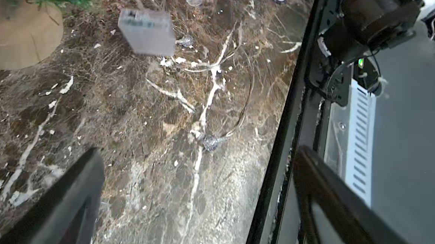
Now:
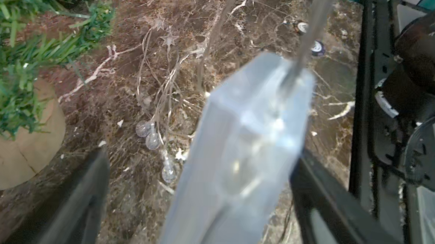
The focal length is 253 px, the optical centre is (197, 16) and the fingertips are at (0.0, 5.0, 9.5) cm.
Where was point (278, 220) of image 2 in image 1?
[235, 113]
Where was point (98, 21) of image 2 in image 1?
out of view
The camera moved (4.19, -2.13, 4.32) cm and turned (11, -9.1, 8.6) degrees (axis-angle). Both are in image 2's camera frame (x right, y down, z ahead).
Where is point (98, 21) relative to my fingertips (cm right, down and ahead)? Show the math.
In image 1: out of view, so can't triangulate
Depth by eye ≈ 16.0 cm
Right of the camera = (x - centre x) * depth / focal length = (98 - 197) * 16.0 / 253 = -6.3 cm
Down from the camera = (y - centre y) * depth / focal length = (21 - 16) * 16.0 / 253 = 0.3 cm
From the fingertips = (right, down, depth) - fingertips = (-6.3, 0.3, 16.0) - (0.0, 5.0, 9.5) = (-6.3, -4.7, 6.5) cm
If I closed now, would that point be between the fingertips? no
